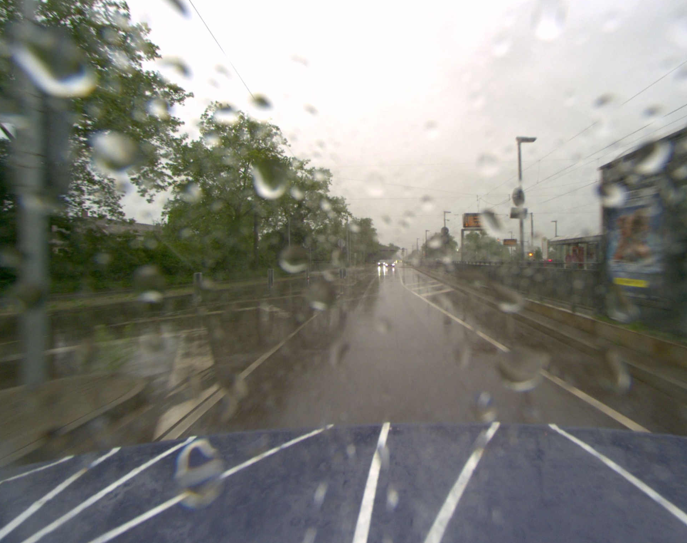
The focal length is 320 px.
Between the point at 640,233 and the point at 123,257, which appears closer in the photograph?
the point at 640,233

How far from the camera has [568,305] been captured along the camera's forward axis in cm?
598

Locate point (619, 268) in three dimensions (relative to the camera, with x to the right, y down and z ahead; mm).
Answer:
(4328, -37, 4507)

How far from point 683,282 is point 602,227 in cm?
140

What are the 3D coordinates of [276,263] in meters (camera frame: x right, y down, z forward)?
(-7.11, -0.88, 37.29)

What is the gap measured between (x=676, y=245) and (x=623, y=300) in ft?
4.23

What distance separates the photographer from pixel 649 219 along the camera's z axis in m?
3.86

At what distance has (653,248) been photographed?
12.6 feet

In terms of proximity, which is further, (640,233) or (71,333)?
(71,333)

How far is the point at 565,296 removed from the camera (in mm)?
6123

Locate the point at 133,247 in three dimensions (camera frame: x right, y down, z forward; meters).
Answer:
(-12.64, -1.54, 21.82)

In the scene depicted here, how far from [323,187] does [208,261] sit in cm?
1803

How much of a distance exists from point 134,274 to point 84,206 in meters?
4.83

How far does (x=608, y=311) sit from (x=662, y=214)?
1.81 meters

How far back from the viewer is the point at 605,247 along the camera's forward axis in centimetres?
471

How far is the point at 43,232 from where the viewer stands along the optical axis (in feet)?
60.9

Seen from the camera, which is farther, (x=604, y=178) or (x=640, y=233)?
(x=604, y=178)

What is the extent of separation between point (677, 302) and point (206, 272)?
27.9 metres

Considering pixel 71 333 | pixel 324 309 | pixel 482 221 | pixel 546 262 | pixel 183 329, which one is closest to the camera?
pixel 183 329

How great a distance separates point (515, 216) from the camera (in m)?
8.77

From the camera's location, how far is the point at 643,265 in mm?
4018

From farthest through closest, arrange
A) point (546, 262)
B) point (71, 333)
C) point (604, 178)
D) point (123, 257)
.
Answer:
point (546, 262) → point (123, 257) → point (71, 333) → point (604, 178)

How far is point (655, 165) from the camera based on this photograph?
3.73 metres
